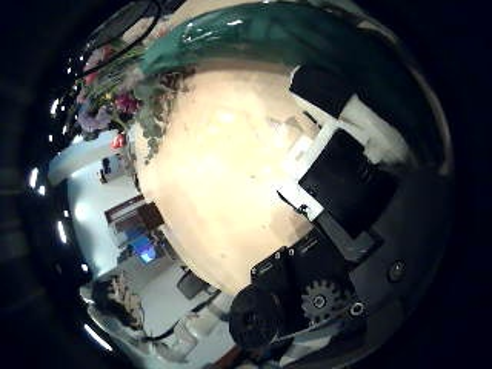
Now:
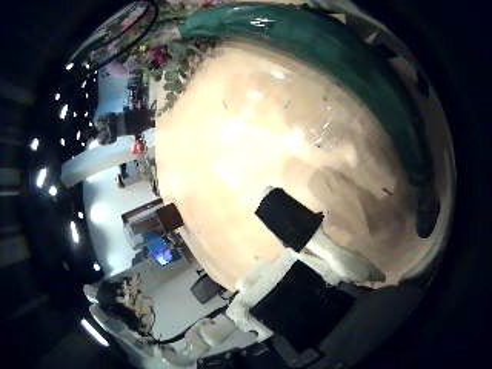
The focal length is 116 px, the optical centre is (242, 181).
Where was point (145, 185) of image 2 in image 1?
[127, 180]
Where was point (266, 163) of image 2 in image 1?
[224, 179]
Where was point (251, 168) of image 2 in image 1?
[214, 181]
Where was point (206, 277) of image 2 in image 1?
[190, 273]
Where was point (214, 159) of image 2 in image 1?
[186, 168]
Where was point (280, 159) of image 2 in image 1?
[234, 177]
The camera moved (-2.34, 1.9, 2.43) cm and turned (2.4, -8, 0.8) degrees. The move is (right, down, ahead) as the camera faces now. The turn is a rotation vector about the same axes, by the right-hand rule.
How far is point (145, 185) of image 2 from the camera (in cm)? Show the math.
Same point in image 1: (127, 180)
Lens distortion: too large to triangulate
Depth by eye ≈ 362.6 cm
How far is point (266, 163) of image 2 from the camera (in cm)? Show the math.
Same point in image 1: (224, 179)
Lens distortion: small
Corrected for the turn = (224, 179) rotated by (-2.4, 8, -0.8) degrees = (240, 184)
Shift in x = 240 - 266 = -26 px
Pixels from centre = 240 - 242 = -2 px
Depth = (focal length * move right - pixels from centre * move ahead) / shift = (116 * (-2.34) - (-2) * 2.43) / (-26) = (-271.44 - (-4.86)) / (-26) = -266.58 / (-26) = 10.3 cm
